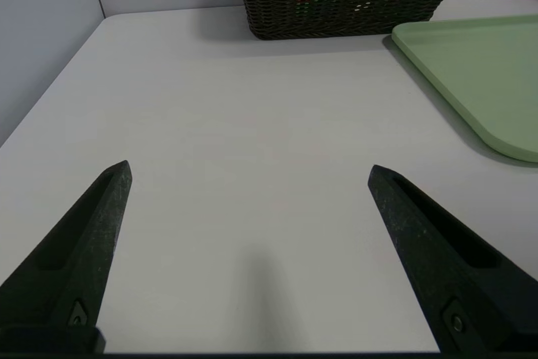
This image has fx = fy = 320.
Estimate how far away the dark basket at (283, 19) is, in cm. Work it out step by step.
Physical size: about 23.2 cm
Opposite edges: (247, 19), (427, 19)
Size in pixels = 427 - 247 = 180 px
Distance from the camera = focal length * physical size / size in pixels = 320 * 23.2 / 180 = 41.2 cm
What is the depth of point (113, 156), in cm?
28.2
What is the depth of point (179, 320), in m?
0.175
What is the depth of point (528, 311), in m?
0.063
